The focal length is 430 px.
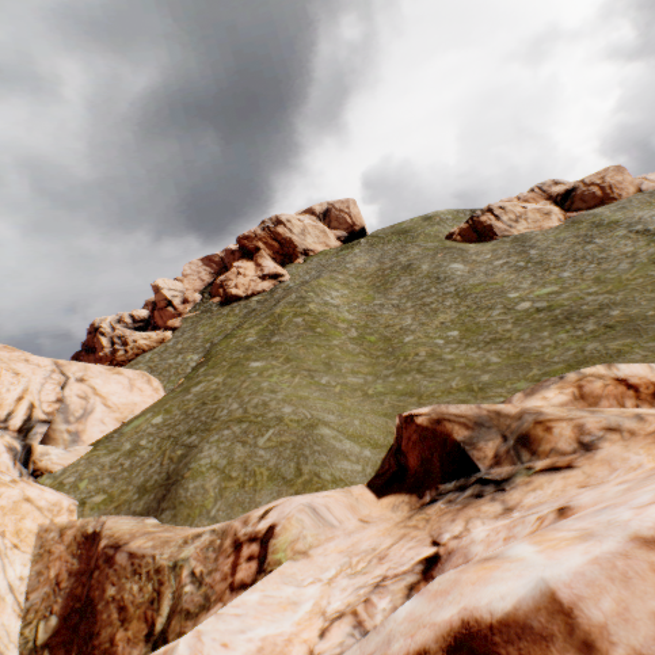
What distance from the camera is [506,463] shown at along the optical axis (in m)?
11.4

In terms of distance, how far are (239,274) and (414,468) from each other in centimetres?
6857

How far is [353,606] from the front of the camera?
25.5 feet

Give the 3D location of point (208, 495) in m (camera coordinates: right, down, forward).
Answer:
(-4.47, 6.37, 17.15)

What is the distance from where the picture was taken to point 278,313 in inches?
1646

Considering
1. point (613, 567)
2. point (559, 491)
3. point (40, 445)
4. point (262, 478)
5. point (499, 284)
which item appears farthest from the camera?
point (499, 284)

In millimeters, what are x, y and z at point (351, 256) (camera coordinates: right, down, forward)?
(4301, -12024, 72924)

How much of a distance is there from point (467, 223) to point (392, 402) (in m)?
48.4

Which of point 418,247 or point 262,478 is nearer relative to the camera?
point 262,478

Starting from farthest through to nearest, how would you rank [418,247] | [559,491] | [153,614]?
1. [418,247]
2. [153,614]
3. [559,491]

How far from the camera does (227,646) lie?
706 cm

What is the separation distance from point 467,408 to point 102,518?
14.2 metres

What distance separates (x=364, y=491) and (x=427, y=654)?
11897 mm

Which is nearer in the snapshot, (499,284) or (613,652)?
(613,652)

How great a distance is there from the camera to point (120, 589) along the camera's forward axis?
519 inches

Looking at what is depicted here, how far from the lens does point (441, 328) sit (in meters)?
33.8

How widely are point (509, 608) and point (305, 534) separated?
380 inches

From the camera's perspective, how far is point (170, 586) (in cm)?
1272

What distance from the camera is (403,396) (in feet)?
78.7

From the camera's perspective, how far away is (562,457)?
33.5ft

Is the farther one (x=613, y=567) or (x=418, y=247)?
(x=418, y=247)

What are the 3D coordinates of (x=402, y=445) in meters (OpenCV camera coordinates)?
(2.58, 4.01, 14.82)

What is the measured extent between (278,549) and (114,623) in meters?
5.26
